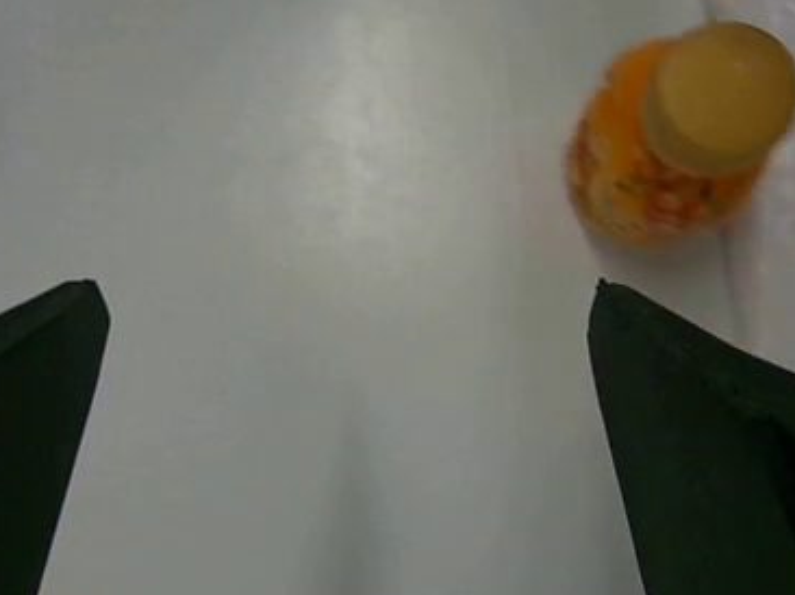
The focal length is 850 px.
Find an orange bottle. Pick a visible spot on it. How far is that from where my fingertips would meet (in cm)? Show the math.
Where the fingertips would meet: pixel (338, 309), depth ≈ 14.9 cm
Orange bottle: pixel (670, 146), depth ≈ 23.5 cm
Forward = object depth - fingertip depth = 23.5 - 14.9 = 8.6 cm
Right of the fingertips ≈ 8.8 cm
Down from the fingertips ≈ -3.4 cm
Total distance = √(forward² + right² + down²) = √(8.6² + 8.8² + (-3.4)²) = 12.8 cm
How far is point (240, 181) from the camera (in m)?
0.353
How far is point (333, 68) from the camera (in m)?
0.356
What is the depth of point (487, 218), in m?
0.340
